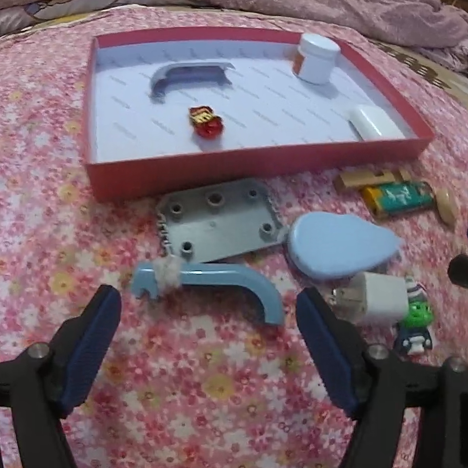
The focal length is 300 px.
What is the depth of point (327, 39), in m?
0.25
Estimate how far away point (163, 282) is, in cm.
13.1
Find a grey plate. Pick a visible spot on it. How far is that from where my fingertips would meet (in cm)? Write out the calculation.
Where the fingertips would meet: pixel (206, 290), depth ≈ 13.1 cm
Grey plate: pixel (209, 223), depth ≈ 16.3 cm
Ahead = object depth − fingertip depth = 16.3 − 13.1 = 3.2 cm
Right of the fingertips ≈ 0.1 cm
Down from the fingertips ≈ -2.9 cm
Distance = √(ahead² + right² + down²) = √(3.2² + 0.1² + (-2.9)²) = 4.3 cm
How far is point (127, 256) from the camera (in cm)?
15.3
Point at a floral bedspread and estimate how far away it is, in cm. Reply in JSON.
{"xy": [206, 410], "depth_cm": 11.5}
